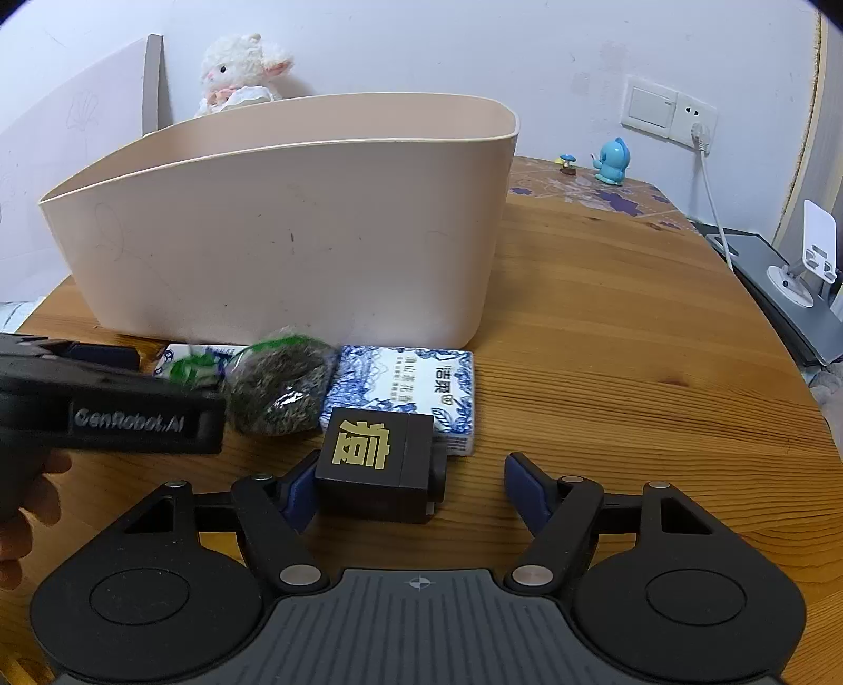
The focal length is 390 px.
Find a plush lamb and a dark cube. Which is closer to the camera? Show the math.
Plush lamb: at (241, 67), depth ≈ 36.7 cm
Dark cube: at (382, 465), depth ≈ 11.4 cm
Comparison: 11.4 < 36.7
Closer: dark cube
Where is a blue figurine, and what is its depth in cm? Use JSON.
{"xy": [613, 163], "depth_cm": 42.9}
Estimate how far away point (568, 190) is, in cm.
41.0
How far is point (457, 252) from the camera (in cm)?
14.4
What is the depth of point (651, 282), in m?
0.269
